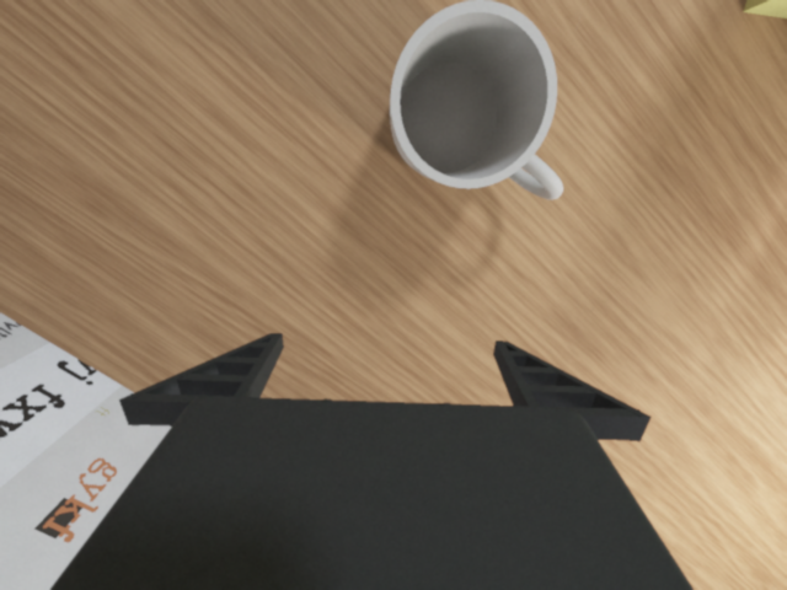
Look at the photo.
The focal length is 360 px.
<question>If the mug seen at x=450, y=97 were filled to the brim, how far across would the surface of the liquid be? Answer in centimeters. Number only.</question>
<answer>8</answer>
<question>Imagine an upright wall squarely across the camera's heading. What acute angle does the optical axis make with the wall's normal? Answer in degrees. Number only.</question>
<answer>70</answer>
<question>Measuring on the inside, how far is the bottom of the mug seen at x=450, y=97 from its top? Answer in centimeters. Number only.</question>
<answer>8</answer>
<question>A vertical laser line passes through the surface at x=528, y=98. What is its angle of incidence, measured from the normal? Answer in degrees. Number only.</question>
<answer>89</answer>
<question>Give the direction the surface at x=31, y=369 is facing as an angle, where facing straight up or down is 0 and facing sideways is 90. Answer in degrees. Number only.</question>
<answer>90</answer>
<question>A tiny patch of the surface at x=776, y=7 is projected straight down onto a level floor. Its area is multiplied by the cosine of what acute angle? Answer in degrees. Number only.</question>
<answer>90</answer>
